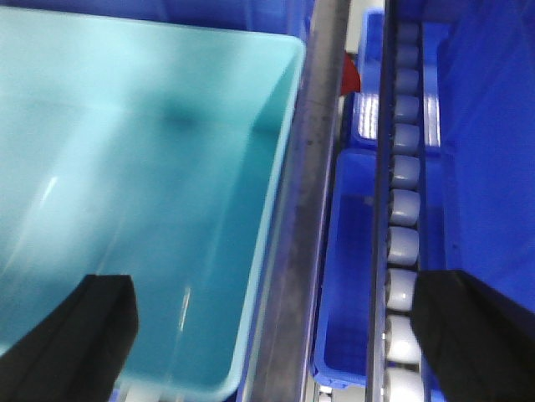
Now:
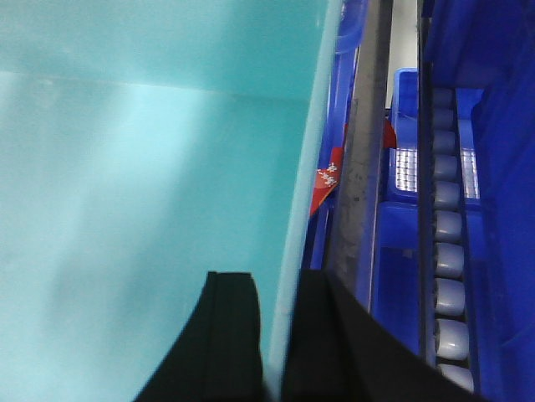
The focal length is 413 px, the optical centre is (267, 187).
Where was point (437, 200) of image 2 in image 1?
[396, 144]
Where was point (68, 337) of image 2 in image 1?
out of view
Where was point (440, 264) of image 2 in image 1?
[395, 211]
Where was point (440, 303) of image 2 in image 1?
[393, 252]
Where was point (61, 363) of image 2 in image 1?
out of view
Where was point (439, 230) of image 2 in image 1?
[396, 176]
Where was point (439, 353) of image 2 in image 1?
[389, 303]
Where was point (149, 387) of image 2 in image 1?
on the gripper
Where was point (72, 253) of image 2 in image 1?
out of view
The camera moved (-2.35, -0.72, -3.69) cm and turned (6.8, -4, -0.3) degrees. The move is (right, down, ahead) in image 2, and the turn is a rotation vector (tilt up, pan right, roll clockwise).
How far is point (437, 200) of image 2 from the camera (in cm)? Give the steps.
In image 1: (396, 144)
Lens distortion: small
Corrected for the turn = (396, 144) rotated by (-6.8, 4, 0.3) degrees = (428, 194)
Disparity in x = 428 − 437 = -9 px, too small to triangulate
Depth by eye ≈ 42.2 cm
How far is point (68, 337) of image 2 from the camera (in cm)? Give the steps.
In image 1: out of view, so can't triangulate
Depth by eye ≈ 20.6 cm
